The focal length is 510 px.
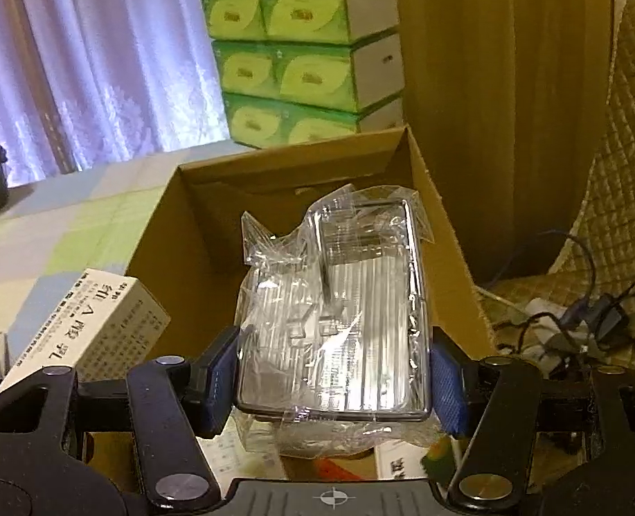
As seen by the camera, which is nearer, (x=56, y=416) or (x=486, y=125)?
(x=56, y=416)

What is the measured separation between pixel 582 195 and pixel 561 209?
5.2 centimetres

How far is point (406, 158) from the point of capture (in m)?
0.45

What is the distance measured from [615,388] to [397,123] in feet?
1.93

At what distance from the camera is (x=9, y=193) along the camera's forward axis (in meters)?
0.79

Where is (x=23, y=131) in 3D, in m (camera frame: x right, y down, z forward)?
(-1.000, -0.408, 1.517)

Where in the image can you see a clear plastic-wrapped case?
(342, 330)

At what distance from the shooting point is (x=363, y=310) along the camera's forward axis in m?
0.14

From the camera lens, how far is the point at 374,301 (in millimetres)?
136

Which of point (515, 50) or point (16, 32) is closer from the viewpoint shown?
point (515, 50)

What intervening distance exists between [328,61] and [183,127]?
122.0cm

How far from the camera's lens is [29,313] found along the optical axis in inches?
20.83

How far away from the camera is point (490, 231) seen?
0.96 metres

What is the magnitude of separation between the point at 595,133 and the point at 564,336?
1.404ft

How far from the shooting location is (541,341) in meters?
0.69

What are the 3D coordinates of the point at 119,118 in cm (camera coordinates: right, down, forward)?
(-65.6, -45.0, 158.0)

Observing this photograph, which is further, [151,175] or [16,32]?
[16,32]

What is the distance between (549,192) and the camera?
925 mm
